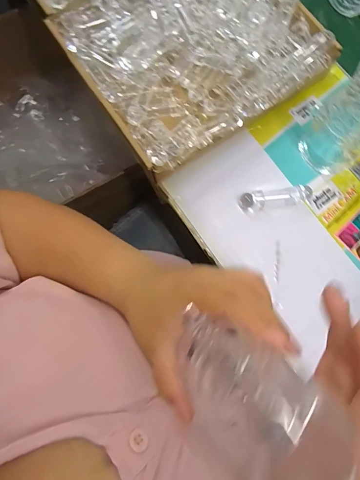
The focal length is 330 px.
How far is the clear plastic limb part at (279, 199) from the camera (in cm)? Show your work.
Edge pixels: (238, 204), (313, 191)
Physical size ≈ 10.2 cm
Size in pixels = sqrt((313 - 238)^2 + (204 - 191)^2) = 76 px
Distance from the camera = focal length * physical size / size in pixels = 330 * 10.2 / 76 = 44.3 cm
